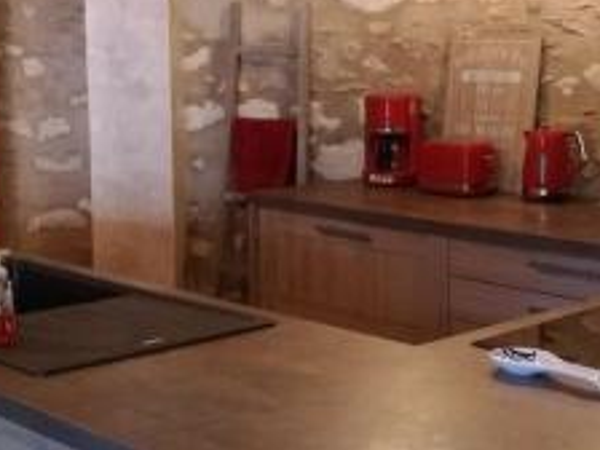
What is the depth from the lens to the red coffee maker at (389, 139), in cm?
369.5
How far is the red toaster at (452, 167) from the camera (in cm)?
347.7
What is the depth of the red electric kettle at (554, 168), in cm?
334.0
